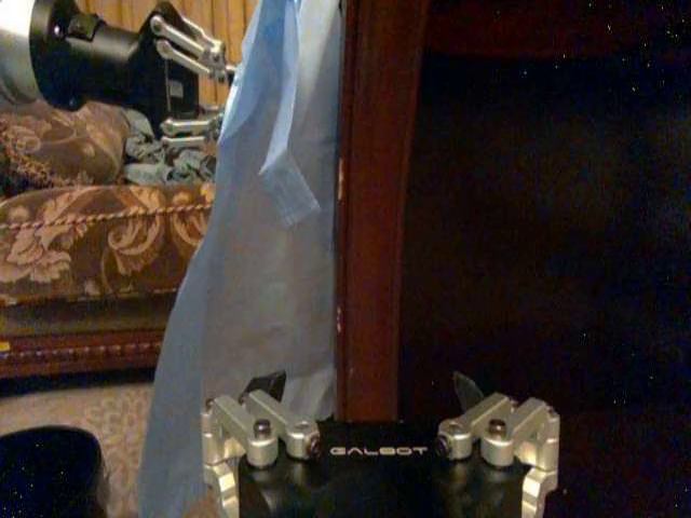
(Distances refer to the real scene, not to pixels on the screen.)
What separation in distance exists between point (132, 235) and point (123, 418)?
0.383 meters

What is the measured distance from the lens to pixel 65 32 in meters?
0.281

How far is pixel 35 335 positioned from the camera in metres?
0.957

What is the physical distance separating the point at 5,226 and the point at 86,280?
20.0 cm

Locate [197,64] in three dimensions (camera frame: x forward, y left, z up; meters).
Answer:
(0.299, 0.131, 0.130)

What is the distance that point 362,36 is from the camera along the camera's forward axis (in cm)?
28.6

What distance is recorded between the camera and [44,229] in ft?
2.836

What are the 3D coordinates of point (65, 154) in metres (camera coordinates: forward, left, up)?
(1.005, 0.825, 0.242)

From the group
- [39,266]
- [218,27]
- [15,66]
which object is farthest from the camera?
[218,27]

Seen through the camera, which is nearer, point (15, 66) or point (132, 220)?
point (15, 66)

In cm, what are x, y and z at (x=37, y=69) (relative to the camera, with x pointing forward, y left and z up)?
(27.8, 25.0, 11.8)

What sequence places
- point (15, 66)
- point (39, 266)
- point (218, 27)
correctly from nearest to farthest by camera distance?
1. point (15, 66)
2. point (39, 266)
3. point (218, 27)

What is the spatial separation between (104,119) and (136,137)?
0.720 feet

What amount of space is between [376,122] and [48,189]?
3.413ft

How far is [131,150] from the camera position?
4.693 ft

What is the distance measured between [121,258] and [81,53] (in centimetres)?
72.3

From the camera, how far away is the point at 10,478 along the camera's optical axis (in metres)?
0.483

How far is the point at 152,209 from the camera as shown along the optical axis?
0.914 m

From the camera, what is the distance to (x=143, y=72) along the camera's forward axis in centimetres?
30.1

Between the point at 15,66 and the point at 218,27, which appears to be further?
the point at 218,27

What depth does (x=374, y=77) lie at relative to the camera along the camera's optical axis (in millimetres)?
299

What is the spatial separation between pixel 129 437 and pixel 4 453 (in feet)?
1.492

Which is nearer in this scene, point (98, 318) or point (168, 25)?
point (168, 25)
